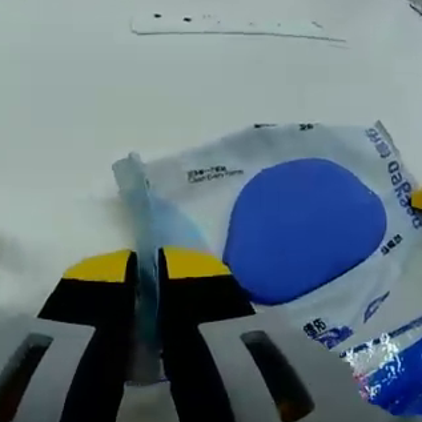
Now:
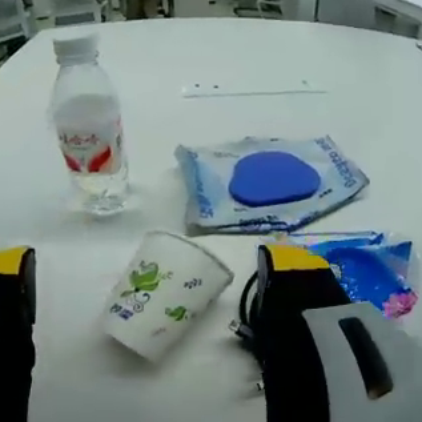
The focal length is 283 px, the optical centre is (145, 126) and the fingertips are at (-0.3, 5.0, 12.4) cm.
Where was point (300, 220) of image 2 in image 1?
[363, 312]
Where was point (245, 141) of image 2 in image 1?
[254, 135]
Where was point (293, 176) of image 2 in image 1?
[349, 214]
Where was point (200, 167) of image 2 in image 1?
[158, 212]
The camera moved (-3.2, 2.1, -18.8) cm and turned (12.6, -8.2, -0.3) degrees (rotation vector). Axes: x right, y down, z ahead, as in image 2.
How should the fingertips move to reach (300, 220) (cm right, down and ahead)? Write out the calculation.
In image 1: (363, 312)
Lens distortion: too large to triangulate
Estimated depth ≈ 23.8 cm
Right of the camera ≈ 15.3 cm
Down from the camera ≈ 9.3 cm
Offset = (right, down, depth) - fingertips = (15.3, 9.3, 23.8) - (-0.3, 5.0, 12.4) = (15.6, 4.3, 11.4) cm
Is that point where the fingertips would close? no
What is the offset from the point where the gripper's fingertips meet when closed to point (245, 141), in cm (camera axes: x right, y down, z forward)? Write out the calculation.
In image 1: (254, 135)
Lens distortion: small
Without the rotation = (254, 135) rotated by (-12.6, 8.2, 0.3) degrees = (308, 203)
Disparity in x = 308 - 245 = 63 px
Pixels from centre = 308 - 145 = 163 px
Depth = (focal length * move right - pixels from centre * move ahead) / disparity = (283 * (-3.2) - 163 * (-18.8)) / 63 = (-905.6 - (-3064.4)) / 63 = 2158.8 / 63 = 34.3 cm
Right of the camera ≈ 12.8 cm
Down from the camera ≈ 1.9 cm
Offset = (right, down, depth) - fingertips = (12.8, 1.9, 34.3) - (-0.3, 5.0, 12.4) = (13.1, -3.1, 21.9) cm
Is that point where the fingertips would close? no
